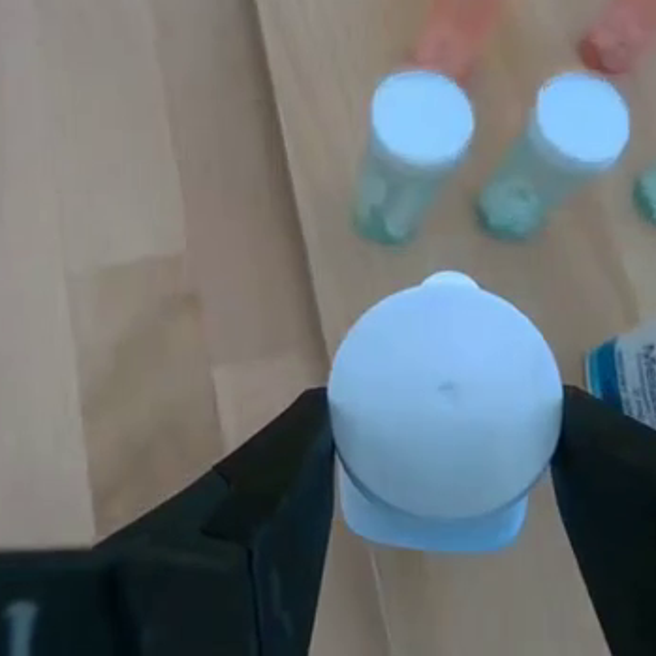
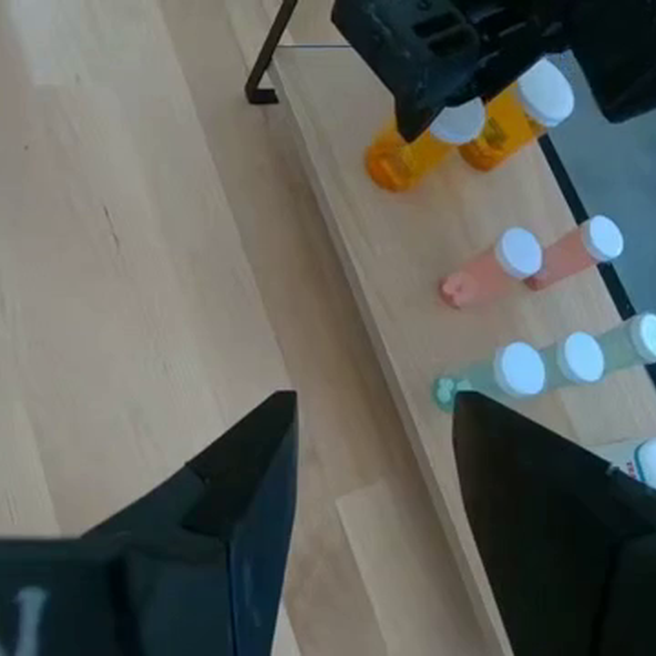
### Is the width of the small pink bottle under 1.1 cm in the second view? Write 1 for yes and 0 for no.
0

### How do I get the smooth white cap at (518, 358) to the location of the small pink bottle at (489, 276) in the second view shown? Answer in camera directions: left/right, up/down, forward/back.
0.2 cm left; 4.3 cm up; 4.2 cm forward

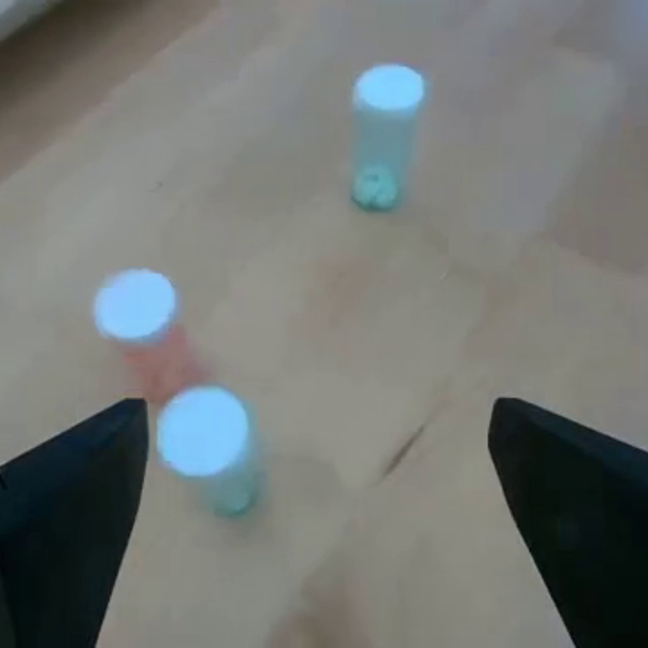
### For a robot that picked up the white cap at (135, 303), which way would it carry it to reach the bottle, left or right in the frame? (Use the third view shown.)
right

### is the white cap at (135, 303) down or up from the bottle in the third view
down

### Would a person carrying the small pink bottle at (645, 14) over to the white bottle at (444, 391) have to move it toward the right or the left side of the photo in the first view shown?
left

